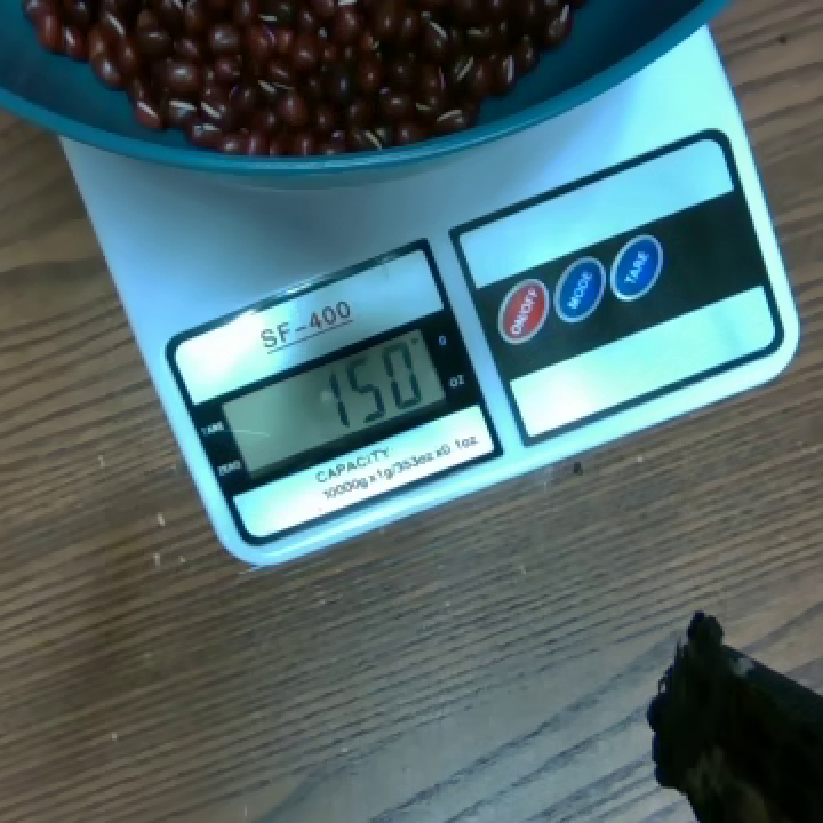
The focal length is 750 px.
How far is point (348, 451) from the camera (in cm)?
18.3
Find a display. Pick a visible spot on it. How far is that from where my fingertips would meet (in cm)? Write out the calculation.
Where the fingertips would meet: at (320, 676), depth ≈ 9.5 cm
Display: at (378, 385), depth ≈ 18.1 cm
Forward = object depth - fingertip depth = 18.1 - 9.5 = 8.6 cm
Right of the fingertips ≈ 1.3 cm
Down from the fingertips ≈ -4.1 cm
Distance = sqrt(forward^2 + right^2 + down^2) = sqrt(8.6^2 + 1.3^2 + (-4.1)^2) = 9.6 cm
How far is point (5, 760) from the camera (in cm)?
20.6
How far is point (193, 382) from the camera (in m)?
0.181
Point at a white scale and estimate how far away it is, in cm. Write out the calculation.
Pixel: (419, 330)
Opposite edges: (147, 363), (747, 140)
Size in the image = sqrt((747 - 147)^2 + (363 - 140)^2) = 640 px
Actual size ≈ 15.2 cm
Depth = focal length * actual size / size in the image = 750 * 15.2 / 640 = 17.8 cm
